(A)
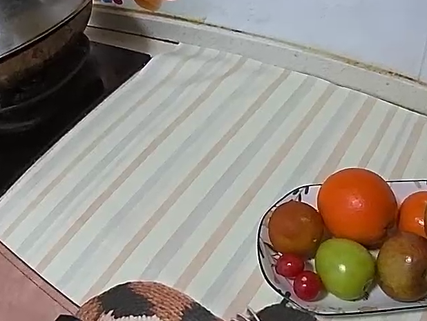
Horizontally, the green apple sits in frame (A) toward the right.
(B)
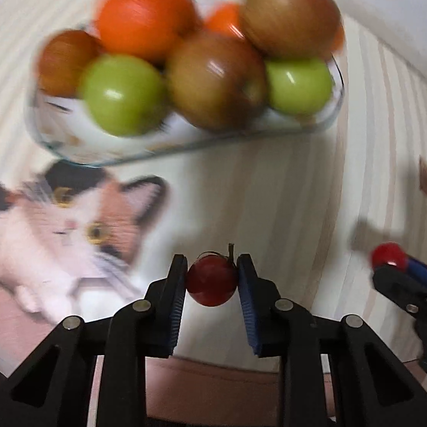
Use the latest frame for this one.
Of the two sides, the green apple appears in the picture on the left.
